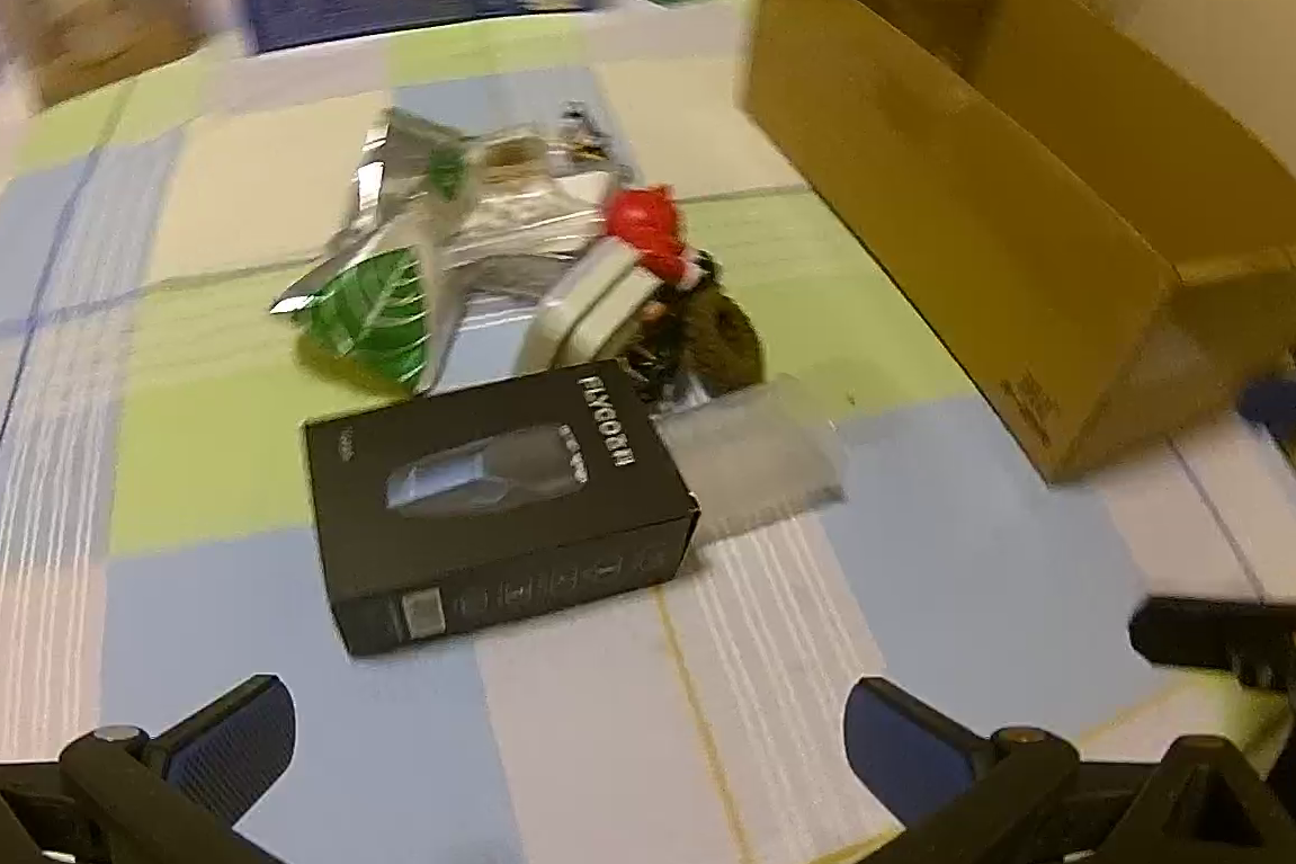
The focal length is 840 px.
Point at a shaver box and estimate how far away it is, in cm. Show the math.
Pixel: (521, 496)
Edges: (319, 544), (673, 462)
Size in pixels = √((673 - 319)² + (544 - 462)²) = 363 px
Physical size ≈ 12.4 cm
Depth = focal length × physical size / size in pixels = 840 × 12.4 / 363 = 28.7 cm
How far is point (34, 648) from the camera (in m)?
0.289
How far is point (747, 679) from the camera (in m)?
0.297
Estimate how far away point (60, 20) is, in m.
0.477
